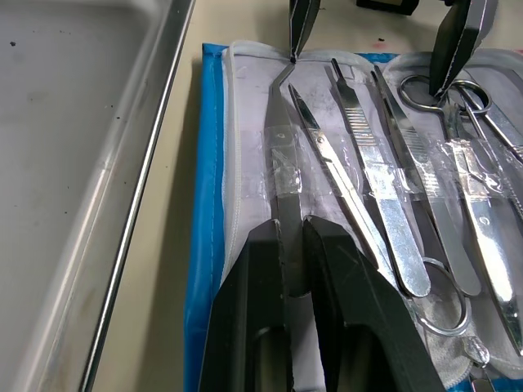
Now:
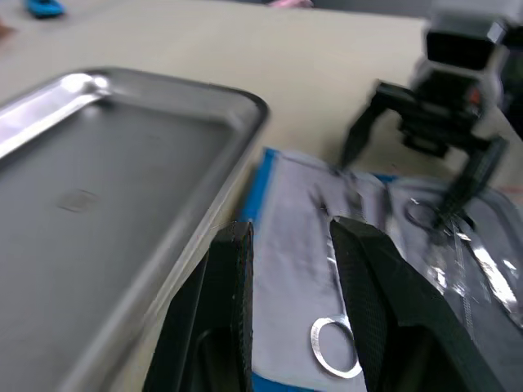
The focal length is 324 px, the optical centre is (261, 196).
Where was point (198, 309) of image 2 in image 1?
on the gripper
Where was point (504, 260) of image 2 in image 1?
out of view
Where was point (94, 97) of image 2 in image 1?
out of view
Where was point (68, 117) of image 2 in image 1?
out of view
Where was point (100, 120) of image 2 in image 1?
out of view
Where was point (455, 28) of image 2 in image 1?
out of view
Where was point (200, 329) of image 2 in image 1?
on the gripper
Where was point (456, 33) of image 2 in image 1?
out of view
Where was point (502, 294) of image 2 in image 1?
out of view
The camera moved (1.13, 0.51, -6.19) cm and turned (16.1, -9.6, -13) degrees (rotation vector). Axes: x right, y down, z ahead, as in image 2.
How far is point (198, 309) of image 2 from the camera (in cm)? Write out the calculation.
Match in image 1: it moves with the camera, so can't triangulate
Estimated depth ~ 6.2 cm
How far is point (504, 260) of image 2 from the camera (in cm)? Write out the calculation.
Match in image 1: out of view, so can't triangulate
Estimated depth ~ 19.6 cm
